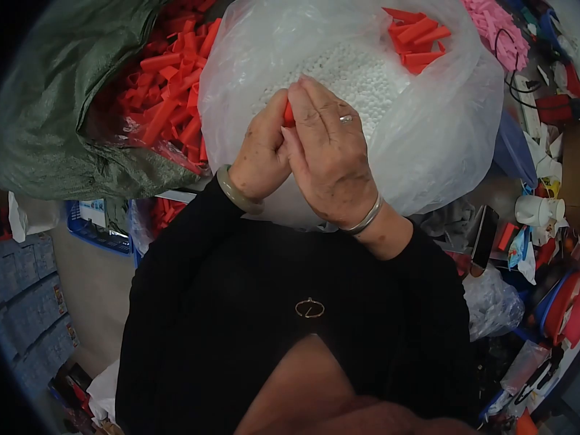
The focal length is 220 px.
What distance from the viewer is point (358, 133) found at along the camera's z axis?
0.188 m

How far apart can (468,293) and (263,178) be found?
825mm

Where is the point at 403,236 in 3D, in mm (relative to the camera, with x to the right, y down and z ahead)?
(129, 22, 230)

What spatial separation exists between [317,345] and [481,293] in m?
0.834

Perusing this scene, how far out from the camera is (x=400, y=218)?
0.234 m

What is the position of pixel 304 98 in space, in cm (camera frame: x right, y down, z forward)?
(1.0, -10.2, 17.2)

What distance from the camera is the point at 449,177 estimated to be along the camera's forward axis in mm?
266

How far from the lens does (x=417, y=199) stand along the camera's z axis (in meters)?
0.296

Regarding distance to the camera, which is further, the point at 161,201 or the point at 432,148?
the point at 161,201

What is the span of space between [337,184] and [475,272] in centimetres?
64.4

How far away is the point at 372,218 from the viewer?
0.220 metres

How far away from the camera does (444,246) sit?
41.3 centimetres

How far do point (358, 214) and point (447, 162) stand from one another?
0.633ft

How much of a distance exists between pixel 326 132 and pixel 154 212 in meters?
0.913

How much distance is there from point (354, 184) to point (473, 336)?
90.2 cm

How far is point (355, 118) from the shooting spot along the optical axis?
191 millimetres

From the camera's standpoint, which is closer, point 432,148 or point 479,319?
point 432,148

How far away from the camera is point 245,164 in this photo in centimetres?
21.6

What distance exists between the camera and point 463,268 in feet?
1.809

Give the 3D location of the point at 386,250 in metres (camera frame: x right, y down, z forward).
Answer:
(0.107, 0.038, 0.231)
